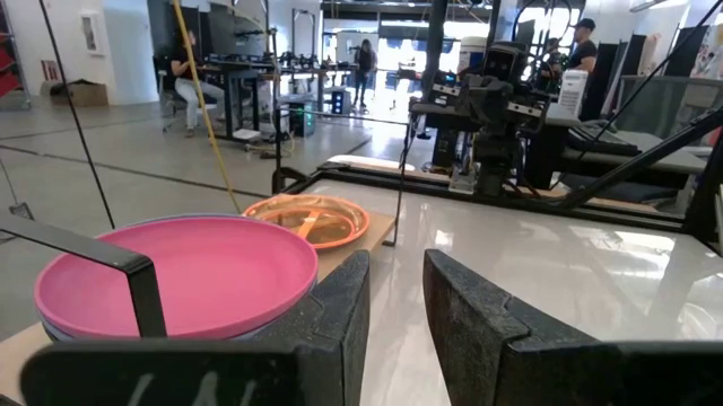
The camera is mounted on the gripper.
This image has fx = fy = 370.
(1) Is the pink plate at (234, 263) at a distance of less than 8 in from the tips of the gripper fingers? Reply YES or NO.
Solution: NO
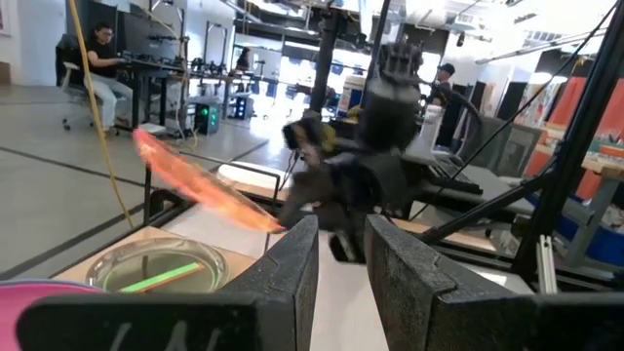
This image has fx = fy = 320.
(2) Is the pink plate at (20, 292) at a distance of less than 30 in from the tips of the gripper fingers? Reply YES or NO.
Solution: YES
